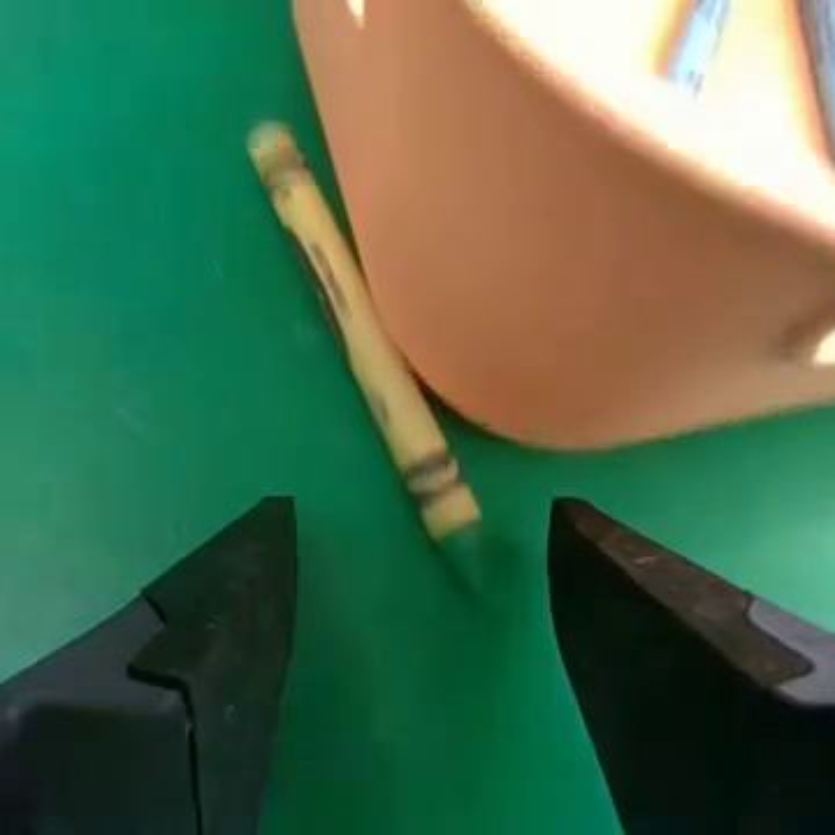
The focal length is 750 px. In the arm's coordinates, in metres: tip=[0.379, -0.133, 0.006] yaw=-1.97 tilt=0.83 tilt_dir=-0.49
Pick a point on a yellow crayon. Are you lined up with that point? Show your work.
Yellow crayon: at (441, 490)
Where the gripper would land, going straight down: (429, 555)
Error right in the image ≈ 0.001 m
Error up in the image ≈ 0.009 m
Image right, in the arm's axes = (cos(yaw), sin(yaw)) = (cos(-1.97), sin(-1.97)) = (-0.389, -0.921)
Image up, in the arm's axes = (-sin(yaw), cos(yaw)) = (0.921, -0.389)
Move = error right * image right + error up * image up = 0.001 * (-0.389, -0.921) + 0.009 * (0.921, -0.389) = (0.008, -0.004) m
Target = tip + move = (0.379, -0.133) + (0.008, -0.004) = (0.387, -0.137) m
Length of the move = sqrt(0.008^2 + (-0.004)^2) = 0.009 m
Lined up (within 0.02 m)? 0.009 < 0.02, so yes
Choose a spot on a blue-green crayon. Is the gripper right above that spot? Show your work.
Blue-green crayon: at (826, 49)
Where the gripper would land, going straight down: (429, 555)
Error right in the image ≈ 0.088 m
Error up in the image ≈ 0.112 m
Image right, in the arm's axes = (cos(yaw), sin(yaw)) = (cos(-1.97), sin(-1.97)) = (-0.389, -0.921)
Image up, in the arm's axes = (-sin(yaw), cos(yaw)) = (0.921, -0.389)
Move = error right * image right + error up * image up = 0.088 * (-0.389, -0.921) + 0.112 * (0.921, -0.389) = (0.069, -0.125) m
Target = tip + move = (0.379, -0.133) + (0.069, -0.125) = (0.448, -0.258) m
Length of the move = sqrt(0.069^2 + (-0.125)^2) = 0.143 m
Lined up (within 0.02 m)? 0.143 >= 0.02, so no
